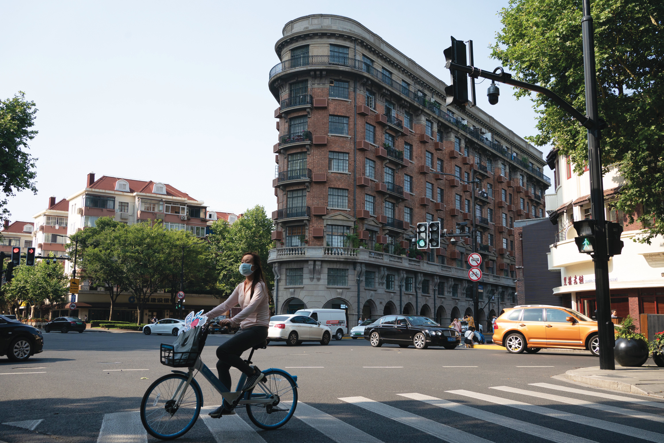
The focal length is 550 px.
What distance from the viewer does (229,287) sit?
6062 cm

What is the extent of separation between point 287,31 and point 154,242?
26.2m

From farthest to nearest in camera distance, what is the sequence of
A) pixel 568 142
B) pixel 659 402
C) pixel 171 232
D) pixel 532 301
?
pixel 171 232, pixel 532 301, pixel 568 142, pixel 659 402

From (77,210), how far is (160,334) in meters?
41.9

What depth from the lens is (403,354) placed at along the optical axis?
18.6m

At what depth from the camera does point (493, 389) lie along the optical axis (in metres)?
9.59

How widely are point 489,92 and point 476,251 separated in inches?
745

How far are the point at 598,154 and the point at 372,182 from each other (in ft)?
114

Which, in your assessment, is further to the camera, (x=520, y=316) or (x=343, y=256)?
(x=343, y=256)

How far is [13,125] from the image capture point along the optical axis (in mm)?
31094

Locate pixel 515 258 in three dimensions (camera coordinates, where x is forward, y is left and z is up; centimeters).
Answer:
(6700, -2253, -459)

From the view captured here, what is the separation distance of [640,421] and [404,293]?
4332 centimetres

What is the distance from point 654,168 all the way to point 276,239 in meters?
32.9

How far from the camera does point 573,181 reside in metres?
29.7

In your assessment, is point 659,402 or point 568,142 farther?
point 568,142

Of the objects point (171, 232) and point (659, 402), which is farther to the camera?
point (171, 232)

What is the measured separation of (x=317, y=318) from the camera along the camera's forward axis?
33.8 metres

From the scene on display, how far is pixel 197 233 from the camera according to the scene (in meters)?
78.7

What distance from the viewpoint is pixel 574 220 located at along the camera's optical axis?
2662 centimetres

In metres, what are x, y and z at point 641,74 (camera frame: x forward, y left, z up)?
(17.73, -10.04, 4.77)

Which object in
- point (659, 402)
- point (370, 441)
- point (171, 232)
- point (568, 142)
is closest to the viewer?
point (370, 441)

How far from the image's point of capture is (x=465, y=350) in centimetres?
2170

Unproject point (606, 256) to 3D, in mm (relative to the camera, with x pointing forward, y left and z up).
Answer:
(12062, -6067, -774)
